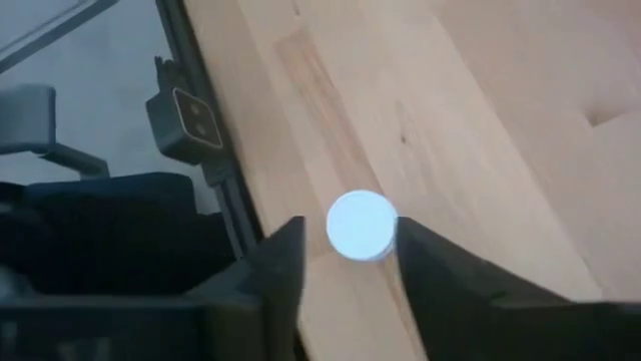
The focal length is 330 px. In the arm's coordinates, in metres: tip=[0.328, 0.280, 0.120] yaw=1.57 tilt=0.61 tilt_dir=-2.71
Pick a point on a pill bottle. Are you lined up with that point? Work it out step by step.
Pill bottle: pixel (362, 225)
Going straight down, the gripper lands at: (372, 237)
Offset right in the image ≈ -0.005 m
Offset up in the image ≈ 0.006 m
Image right, in the arm's axes = (cos(yaw), sin(yaw)) = (cos(1.57), sin(1.57)) = (0.001, 1.000)
Image up, in the arm's axes = (-sin(yaw), cos(yaw)) = (-1.000, 0.001)
Move = offset right × image right + offset up × image up = -0.005 × (0.001, 1.000) + 0.006 × (-1.000, 0.001) = (-0.006, -0.005) m
Goal = tip + move = (0.328, 0.280) + (-0.006, -0.005) = (0.322, 0.275) m
Length of the move = √((-0.006)² + (-0.005)²) = 0.008 m
Lined up (within 0.02 m)? 0.008 < 0.02, so yes
